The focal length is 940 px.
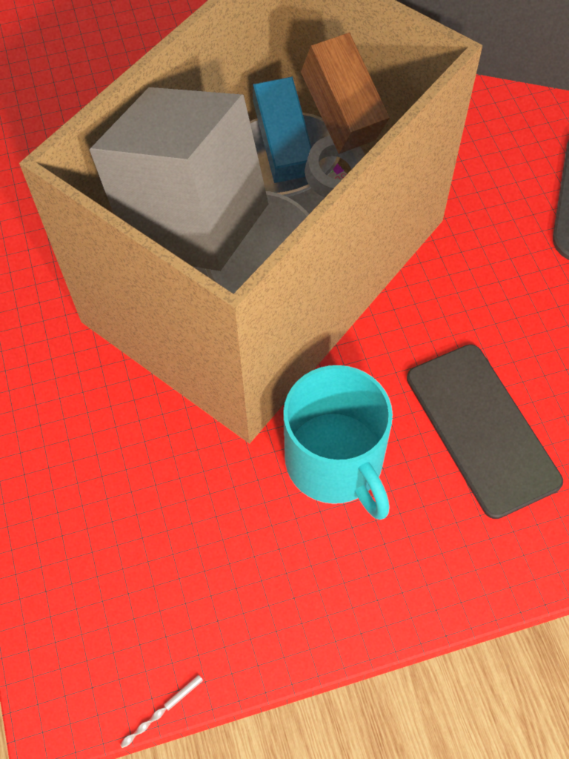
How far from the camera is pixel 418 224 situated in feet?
2.79

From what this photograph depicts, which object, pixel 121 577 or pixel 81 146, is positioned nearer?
pixel 81 146

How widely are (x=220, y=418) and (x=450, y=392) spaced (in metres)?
0.20

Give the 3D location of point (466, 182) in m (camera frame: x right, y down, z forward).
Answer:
(0.182, -0.197, 0.936)

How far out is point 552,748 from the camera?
4.510 ft

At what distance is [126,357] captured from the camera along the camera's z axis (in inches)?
33.34

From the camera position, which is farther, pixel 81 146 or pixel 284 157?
pixel 284 157

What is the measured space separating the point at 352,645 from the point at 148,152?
0.40m

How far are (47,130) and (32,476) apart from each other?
1.272 ft

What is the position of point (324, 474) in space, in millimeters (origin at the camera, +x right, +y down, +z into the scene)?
(31, 73, 726)

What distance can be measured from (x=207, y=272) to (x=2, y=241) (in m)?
0.26

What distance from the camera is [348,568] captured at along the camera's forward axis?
755mm

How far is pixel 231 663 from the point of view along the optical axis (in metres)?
0.72

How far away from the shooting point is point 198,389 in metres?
0.79

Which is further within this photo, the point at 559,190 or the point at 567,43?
the point at 559,190

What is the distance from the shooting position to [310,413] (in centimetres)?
80.2

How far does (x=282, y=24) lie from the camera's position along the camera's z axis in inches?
33.07
